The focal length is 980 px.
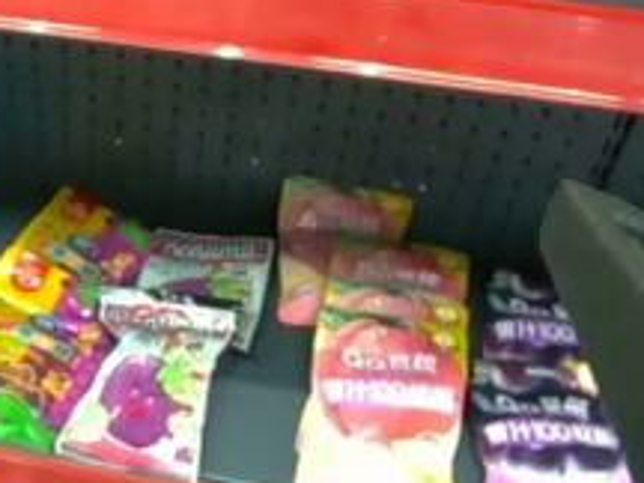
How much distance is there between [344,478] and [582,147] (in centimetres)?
33.5

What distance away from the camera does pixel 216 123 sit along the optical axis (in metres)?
0.848

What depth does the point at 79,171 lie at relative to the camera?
34.71 inches

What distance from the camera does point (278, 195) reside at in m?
0.889

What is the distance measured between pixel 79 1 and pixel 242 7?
72mm

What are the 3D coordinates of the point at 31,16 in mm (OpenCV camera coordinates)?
(-129, -101, 423)

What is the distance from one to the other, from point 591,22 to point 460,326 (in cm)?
40.8

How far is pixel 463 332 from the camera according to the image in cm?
80.0

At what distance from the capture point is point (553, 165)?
857 mm

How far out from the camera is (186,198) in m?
0.893

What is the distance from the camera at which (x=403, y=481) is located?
720 millimetres

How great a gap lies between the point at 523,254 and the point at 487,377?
14.7cm

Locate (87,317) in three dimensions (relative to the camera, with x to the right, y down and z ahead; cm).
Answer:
(-19.0, 6.4, 77.9)

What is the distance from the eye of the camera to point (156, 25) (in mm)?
426

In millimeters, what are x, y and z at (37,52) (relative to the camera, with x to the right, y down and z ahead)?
(-241, -161, 806)

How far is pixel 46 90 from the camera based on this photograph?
2.722 feet

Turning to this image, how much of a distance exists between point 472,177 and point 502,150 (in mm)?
34
